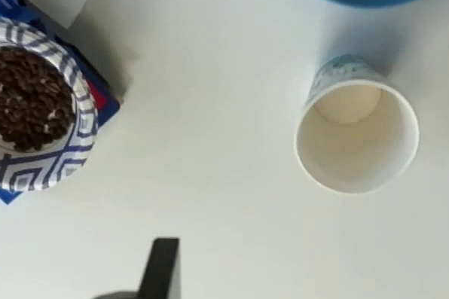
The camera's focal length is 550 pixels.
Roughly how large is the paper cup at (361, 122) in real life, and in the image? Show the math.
Real size ≈ 9.3 cm
Edge pixels: (339, 192), (378, 74)
Size in pixels = √((378 - 339)² + (192 - 74)²) = 124 px
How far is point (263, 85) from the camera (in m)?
0.512
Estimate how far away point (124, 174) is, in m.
0.580
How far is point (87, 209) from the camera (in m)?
0.609
